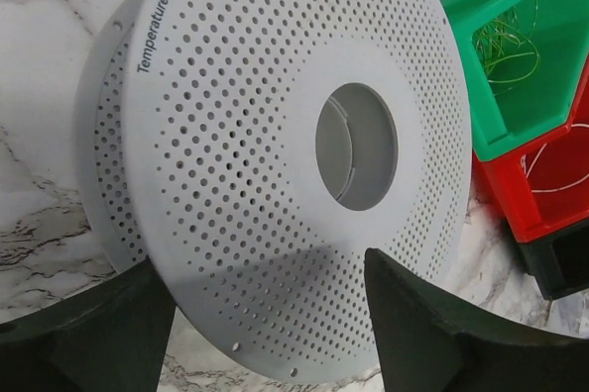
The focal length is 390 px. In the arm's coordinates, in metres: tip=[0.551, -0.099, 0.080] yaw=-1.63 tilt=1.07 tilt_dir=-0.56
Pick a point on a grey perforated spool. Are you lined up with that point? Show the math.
Grey perforated spool: at (242, 49)
Spot straight below the gripper: (271, 256)
Error right in the image ~ -0.022 m
Error up in the image ~ 0.070 m
Image right, in the arm's axes = (cos(yaw), sin(yaw)) = (cos(-1.63), sin(-1.63)) = (-0.059, -0.998)
Image up, in the arm's axes = (-sin(yaw), cos(yaw)) = (0.998, -0.059)
Move = error right * image right + error up * image up = -0.022 * (-0.059, -0.998) + 0.070 * (0.998, -0.059) = (0.071, 0.018) m
New position = tip + move = (0.551, -0.099) + (0.071, 0.018) = (0.622, -0.081) m
Length of the move = sqrt(0.071**2 + 0.018**2) = 0.073 m
Lined up (within 0.02 m)? 0.073 >= 0.02, so no
